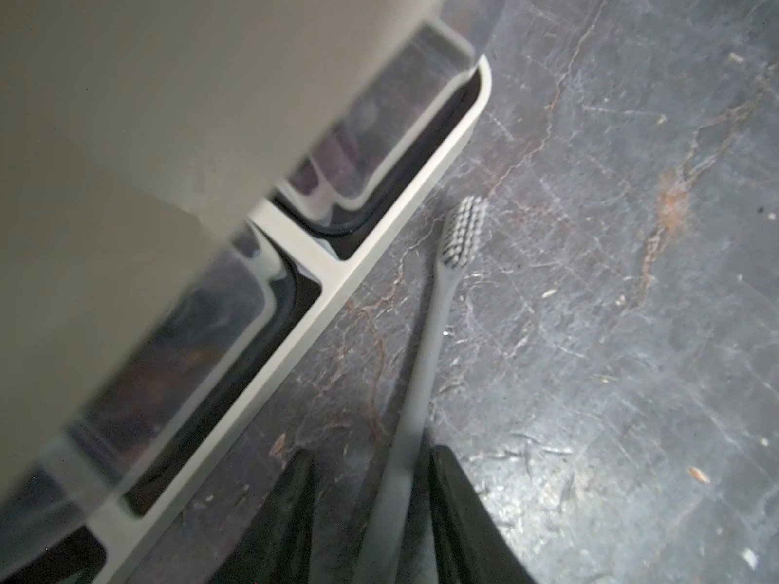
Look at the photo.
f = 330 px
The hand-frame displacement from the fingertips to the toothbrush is 0.00 m to the right, 0.02 m down and 0.01 m back.
